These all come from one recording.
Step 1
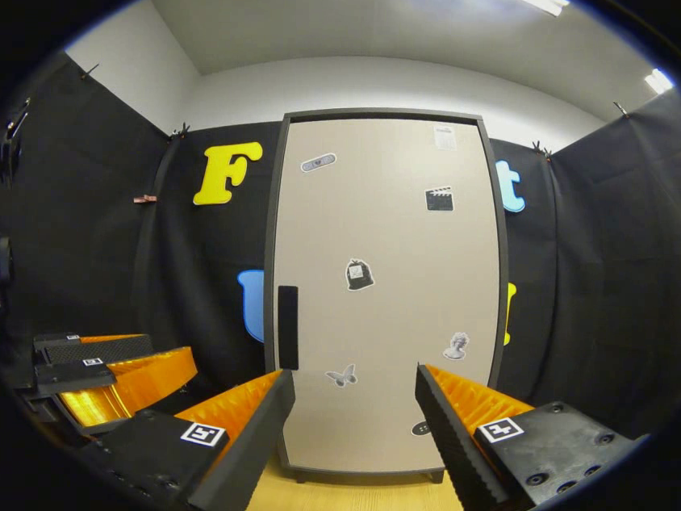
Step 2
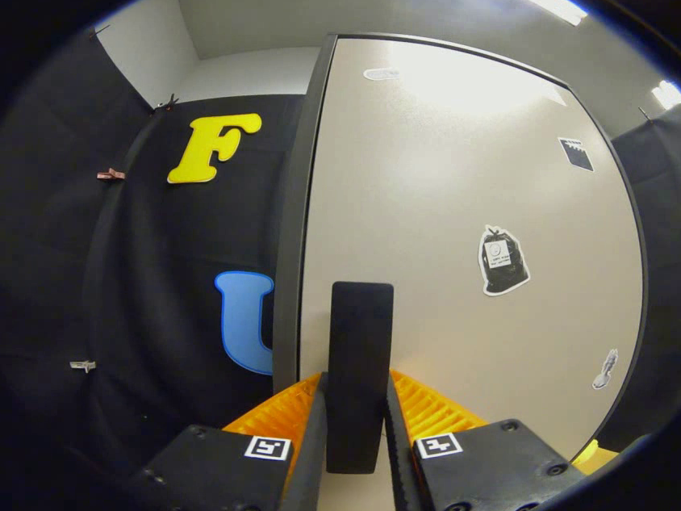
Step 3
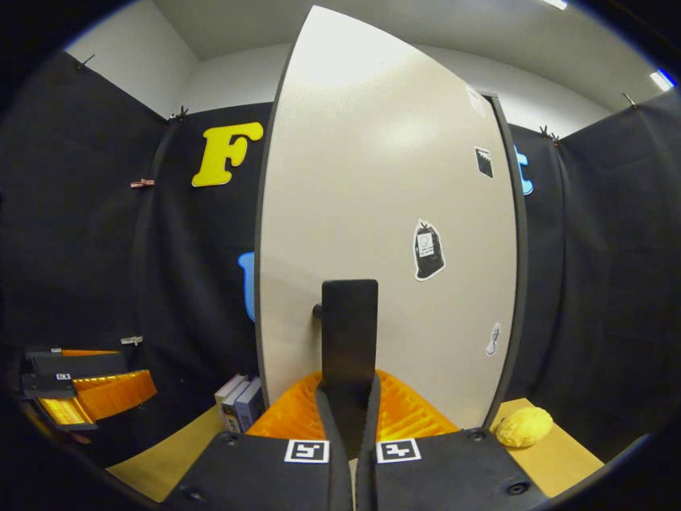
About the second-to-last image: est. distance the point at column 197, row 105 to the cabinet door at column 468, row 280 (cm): 110.6
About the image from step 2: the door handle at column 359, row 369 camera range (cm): 10.6
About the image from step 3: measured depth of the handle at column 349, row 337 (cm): 12.4
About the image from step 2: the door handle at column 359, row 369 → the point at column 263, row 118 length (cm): 88.5
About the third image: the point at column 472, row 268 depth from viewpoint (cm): 25.2
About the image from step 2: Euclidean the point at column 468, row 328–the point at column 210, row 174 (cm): 78.3
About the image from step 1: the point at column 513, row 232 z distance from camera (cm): 88.7
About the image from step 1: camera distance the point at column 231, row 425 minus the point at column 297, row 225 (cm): -33.0
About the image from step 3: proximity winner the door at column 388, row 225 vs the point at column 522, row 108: door at column 388, row 225
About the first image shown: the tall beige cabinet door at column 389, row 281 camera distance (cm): 37.1
